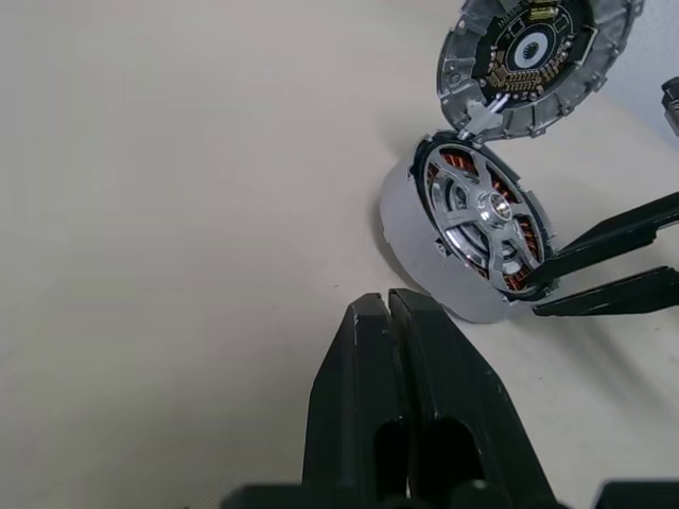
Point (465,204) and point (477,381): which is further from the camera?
Looks like point (465,204).
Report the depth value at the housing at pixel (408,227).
0.181 metres or so.
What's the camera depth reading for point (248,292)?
It's 0.144 metres away.
